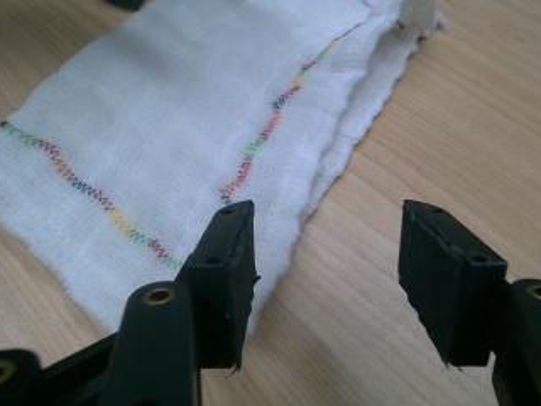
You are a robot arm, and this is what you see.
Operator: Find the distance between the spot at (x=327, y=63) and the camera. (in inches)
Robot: Close to 8.2 in.
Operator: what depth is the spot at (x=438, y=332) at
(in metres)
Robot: The depth is 0.076 m.
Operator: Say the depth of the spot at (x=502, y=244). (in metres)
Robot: 0.161 m from the camera.
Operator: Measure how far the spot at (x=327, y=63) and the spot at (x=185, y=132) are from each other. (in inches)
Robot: My estimate is 3.6 in.
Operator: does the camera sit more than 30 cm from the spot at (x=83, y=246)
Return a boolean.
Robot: False
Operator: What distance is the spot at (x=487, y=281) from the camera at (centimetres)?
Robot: About 6.6 cm from the camera.
